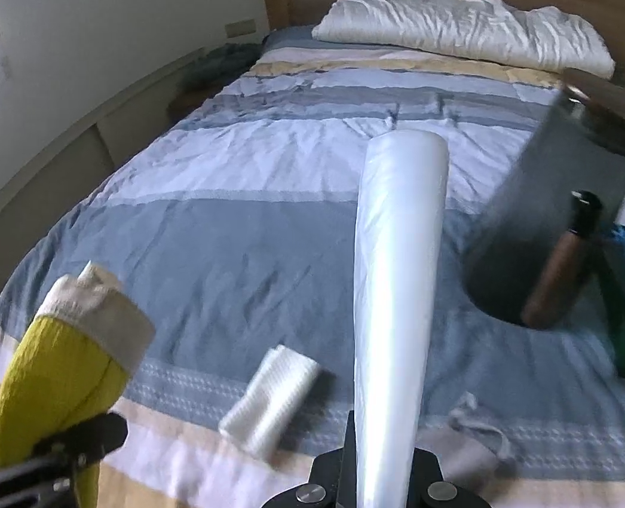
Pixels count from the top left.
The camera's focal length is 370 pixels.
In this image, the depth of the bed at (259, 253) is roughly 46 centimetres.
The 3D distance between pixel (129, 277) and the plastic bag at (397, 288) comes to 48 centimetres.
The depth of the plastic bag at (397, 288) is 10 centimetres.
